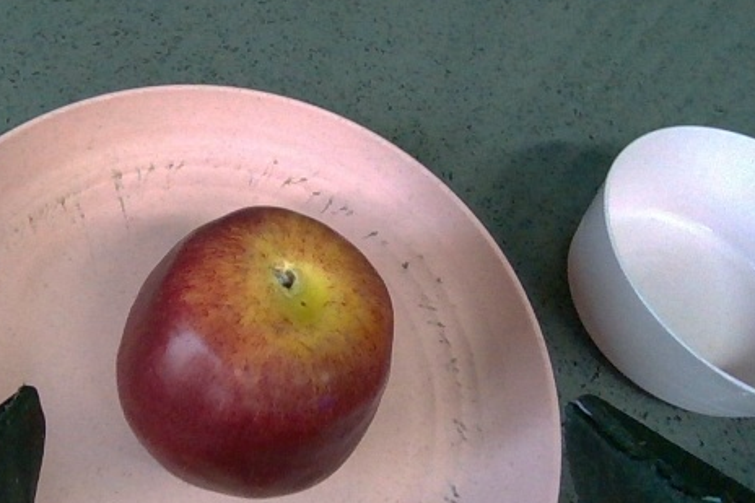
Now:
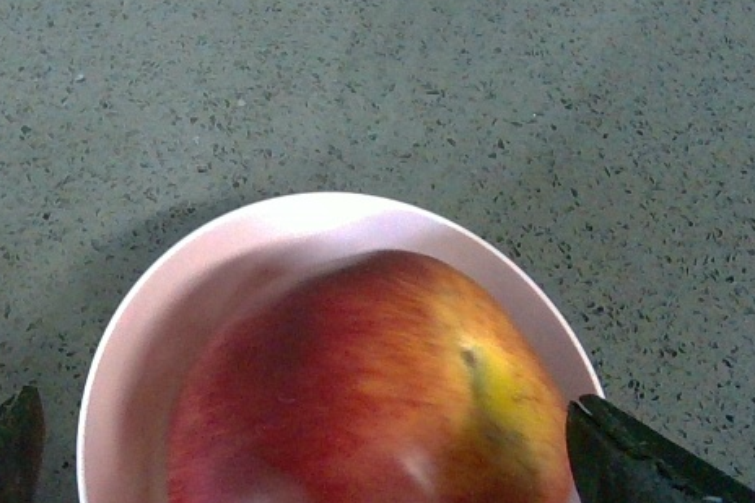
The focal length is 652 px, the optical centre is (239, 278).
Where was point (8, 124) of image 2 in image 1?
[437, 65]
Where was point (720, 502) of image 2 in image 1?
on the gripper
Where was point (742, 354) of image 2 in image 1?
out of view
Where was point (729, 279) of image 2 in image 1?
out of view
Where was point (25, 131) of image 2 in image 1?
[449, 71]
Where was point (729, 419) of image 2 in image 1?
out of view
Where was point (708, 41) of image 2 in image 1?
out of view
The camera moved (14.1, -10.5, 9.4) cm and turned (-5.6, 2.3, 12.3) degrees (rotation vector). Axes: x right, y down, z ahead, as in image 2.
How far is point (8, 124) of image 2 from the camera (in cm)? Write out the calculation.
Match in image 1: (437, 65)
Lens distortion: small
Corrected for the turn = (437, 65) rotated by (5.6, -2.3, -12.3) degrees = (358, -41)
Disparity in x = 358 - 8 = 350 px
Pixels from centre = 358 - 239 = 119 px
Depth = (focal length * move right - pixels from centre * move ahead) / disparity = (652 * 14.1 - 119 * 9.4) / 350 = (9193.2 - 1118.6) / 350 = 8074.6 / 350 = 23.1 cm
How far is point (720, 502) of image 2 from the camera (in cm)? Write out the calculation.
Match in image 1: it moves with the camera, so can't triangulate
Estimated depth: about 7.4 cm
